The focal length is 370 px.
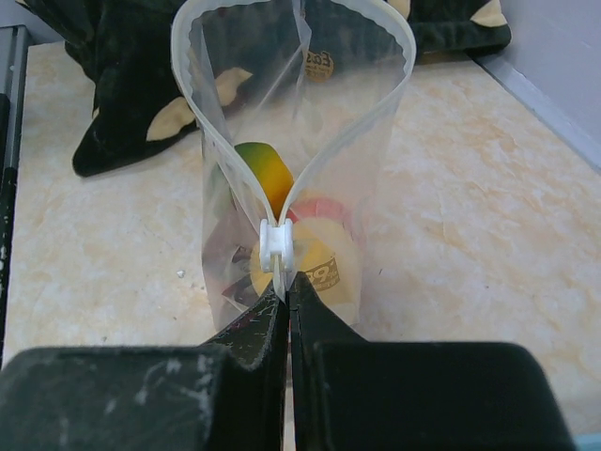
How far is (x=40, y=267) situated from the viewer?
37.7 centimetres

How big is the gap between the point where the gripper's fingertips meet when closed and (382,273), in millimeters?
252

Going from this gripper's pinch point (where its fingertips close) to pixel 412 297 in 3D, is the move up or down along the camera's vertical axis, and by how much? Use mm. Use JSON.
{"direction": "down", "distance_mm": 49}

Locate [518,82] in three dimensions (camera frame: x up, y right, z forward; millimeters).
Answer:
(235, 351, 585)

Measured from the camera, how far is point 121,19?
0.41 m

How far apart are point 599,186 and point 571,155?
5.7cm

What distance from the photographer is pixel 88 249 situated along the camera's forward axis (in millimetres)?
391

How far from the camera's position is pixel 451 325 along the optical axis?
355 millimetres

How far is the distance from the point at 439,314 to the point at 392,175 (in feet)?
0.60

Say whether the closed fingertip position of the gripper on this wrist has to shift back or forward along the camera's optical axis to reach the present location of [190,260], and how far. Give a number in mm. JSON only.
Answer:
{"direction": "forward", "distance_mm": 237}

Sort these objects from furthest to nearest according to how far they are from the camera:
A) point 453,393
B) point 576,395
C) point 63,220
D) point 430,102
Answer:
point 430,102, point 63,220, point 576,395, point 453,393

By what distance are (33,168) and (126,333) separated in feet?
0.88

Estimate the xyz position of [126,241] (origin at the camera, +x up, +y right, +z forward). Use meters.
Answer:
(-0.014, -0.189, 0.397)

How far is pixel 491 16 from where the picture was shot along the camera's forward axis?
55.9cm

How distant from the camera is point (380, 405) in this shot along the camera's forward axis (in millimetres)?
31

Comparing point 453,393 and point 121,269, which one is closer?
point 453,393

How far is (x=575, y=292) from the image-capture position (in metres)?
0.38

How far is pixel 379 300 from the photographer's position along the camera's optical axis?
1.203 ft

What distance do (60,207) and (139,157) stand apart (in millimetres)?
106

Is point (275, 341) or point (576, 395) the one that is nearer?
point (275, 341)

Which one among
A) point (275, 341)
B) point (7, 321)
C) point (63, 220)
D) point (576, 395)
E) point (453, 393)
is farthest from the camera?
point (63, 220)

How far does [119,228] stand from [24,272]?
0.10 m

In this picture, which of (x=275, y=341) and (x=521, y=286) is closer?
(x=275, y=341)

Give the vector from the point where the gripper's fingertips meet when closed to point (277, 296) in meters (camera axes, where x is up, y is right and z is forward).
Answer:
(-0.001, -0.003, -0.035)

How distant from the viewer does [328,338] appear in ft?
0.27

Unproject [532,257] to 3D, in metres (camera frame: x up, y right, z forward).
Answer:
(-0.032, 0.255, 0.399)

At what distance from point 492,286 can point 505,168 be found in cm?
18.2
